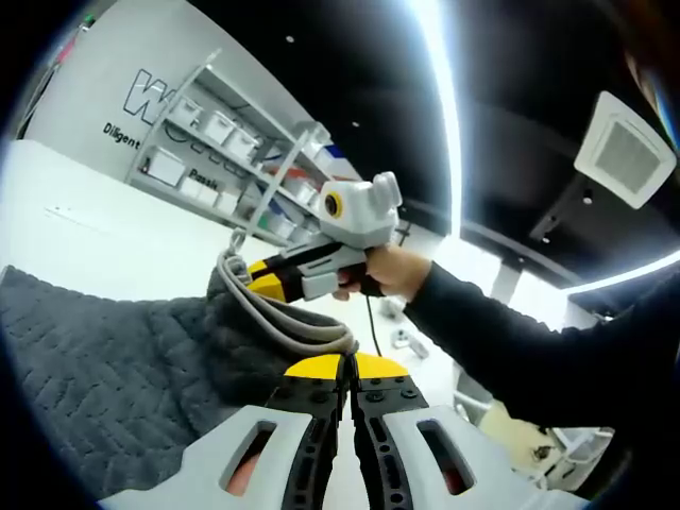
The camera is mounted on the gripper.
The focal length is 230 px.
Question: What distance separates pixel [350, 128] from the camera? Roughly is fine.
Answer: 11 feet.

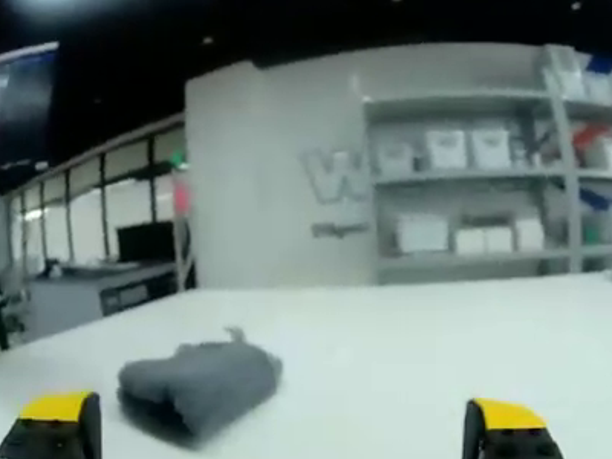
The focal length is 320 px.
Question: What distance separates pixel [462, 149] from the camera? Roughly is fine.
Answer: 6 feet.

